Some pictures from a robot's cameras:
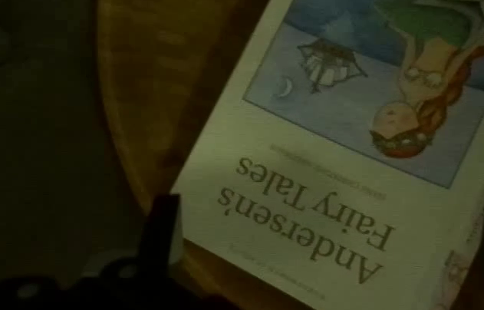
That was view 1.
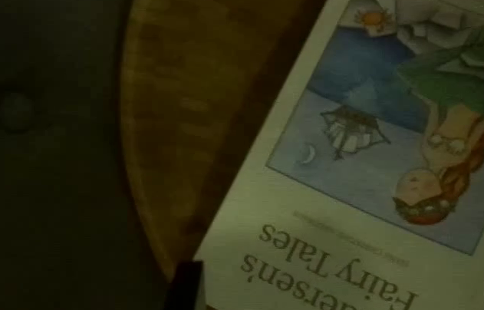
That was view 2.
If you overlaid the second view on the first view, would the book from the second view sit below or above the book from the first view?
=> Below
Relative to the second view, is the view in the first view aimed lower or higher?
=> Lower
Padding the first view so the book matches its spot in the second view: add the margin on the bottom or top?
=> Top
